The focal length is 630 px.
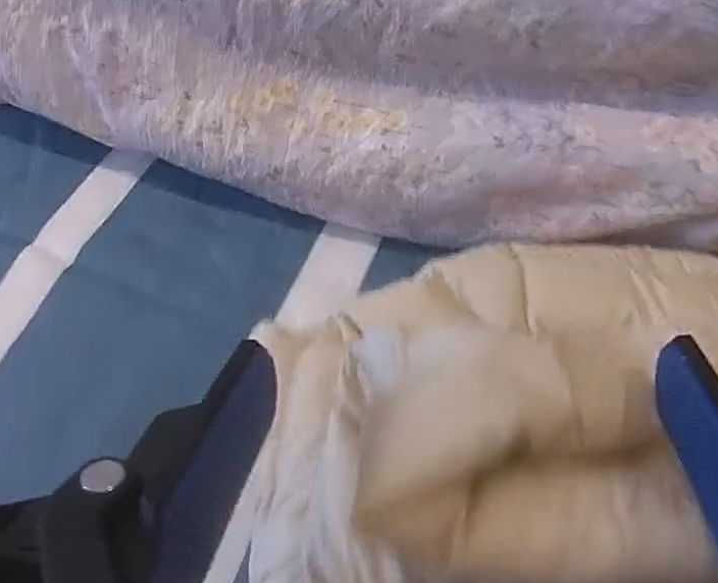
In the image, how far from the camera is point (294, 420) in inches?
7.13

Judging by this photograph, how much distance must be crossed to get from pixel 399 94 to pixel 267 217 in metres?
0.090

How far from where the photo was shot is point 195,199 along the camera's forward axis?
311mm

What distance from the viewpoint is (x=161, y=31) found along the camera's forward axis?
26.9cm

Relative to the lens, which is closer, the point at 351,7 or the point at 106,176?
the point at 351,7

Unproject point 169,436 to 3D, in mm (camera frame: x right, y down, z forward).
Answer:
(-29, 23, 92)

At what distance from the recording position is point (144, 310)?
0.890 feet

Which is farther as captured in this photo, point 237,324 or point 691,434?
point 237,324

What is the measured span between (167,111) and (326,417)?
7.00 inches

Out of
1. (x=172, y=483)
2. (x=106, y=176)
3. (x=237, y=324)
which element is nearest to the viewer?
(x=172, y=483)

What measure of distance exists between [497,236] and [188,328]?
0.143 metres

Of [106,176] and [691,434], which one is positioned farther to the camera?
[106,176]

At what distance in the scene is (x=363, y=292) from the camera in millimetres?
285

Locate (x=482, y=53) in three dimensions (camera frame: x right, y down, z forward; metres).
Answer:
(0.050, -0.098, 0.241)

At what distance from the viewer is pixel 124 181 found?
31.6 cm

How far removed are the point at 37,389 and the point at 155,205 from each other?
11.4 cm

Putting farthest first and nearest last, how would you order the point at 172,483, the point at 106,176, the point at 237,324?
the point at 106,176
the point at 237,324
the point at 172,483

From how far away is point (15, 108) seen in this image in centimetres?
34.4

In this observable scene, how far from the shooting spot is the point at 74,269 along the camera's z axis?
280 millimetres

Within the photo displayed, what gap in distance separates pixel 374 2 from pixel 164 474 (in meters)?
0.212

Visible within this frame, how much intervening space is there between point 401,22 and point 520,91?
0.059m

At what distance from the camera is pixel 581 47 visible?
0.746 ft

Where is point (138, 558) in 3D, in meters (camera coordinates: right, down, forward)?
(-0.030, 0.036, 0.074)
